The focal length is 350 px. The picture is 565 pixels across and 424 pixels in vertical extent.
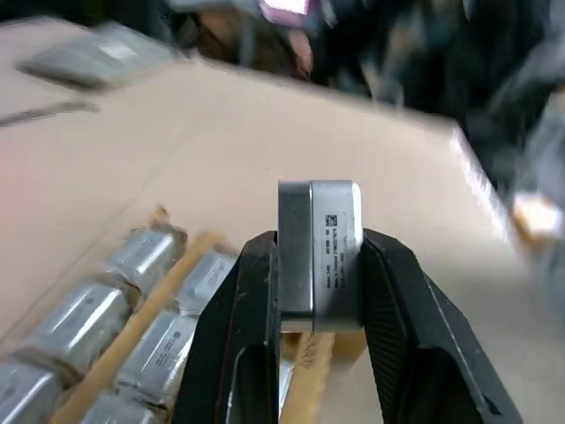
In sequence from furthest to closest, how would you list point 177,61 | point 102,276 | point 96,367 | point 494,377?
point 177,61
point 102,276
point 96,367
point 494,377

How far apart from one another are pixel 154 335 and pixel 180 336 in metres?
0.012

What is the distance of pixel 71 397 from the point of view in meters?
0.141

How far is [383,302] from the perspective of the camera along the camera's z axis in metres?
0.070

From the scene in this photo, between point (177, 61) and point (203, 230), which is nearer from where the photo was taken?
point (203, 230)

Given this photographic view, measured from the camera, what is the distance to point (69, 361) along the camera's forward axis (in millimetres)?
148

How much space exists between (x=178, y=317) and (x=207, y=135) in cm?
28.1

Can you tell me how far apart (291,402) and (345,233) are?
0.359ft

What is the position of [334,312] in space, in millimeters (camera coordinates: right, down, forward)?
(12, 24, 84)

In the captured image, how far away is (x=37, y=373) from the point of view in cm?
14.2

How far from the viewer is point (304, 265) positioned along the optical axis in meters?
0.088

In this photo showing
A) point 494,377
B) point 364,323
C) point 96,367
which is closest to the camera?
point 494,377

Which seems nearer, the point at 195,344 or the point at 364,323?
the point at 195,344

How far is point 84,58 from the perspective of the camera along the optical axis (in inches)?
17.56

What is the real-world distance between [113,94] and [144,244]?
33.0 cm

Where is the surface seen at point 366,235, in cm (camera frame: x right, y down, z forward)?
(2.2, 0.6, 9.2)

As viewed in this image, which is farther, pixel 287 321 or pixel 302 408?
pixel 302 408

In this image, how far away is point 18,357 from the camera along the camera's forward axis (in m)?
0.148

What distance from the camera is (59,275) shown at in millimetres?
222

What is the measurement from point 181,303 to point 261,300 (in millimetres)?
128

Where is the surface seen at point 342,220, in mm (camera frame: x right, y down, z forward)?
(16, 2, 92)

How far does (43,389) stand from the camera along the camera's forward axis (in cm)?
13.8

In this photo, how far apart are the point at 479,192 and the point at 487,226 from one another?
74 mm
